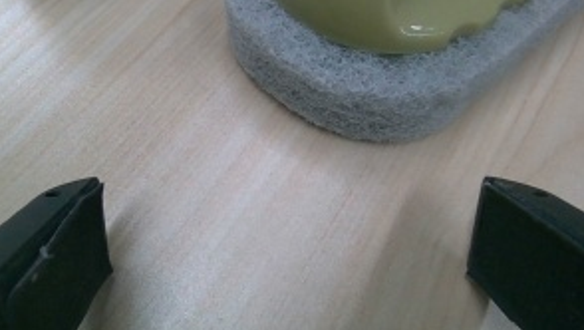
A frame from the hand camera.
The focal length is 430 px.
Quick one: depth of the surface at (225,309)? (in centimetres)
9.6
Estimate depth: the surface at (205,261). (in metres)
0.101
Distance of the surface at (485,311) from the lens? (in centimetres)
10.2
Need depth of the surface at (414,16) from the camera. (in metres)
0.102
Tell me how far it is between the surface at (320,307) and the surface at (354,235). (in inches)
0.8
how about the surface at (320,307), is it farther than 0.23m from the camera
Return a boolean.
false
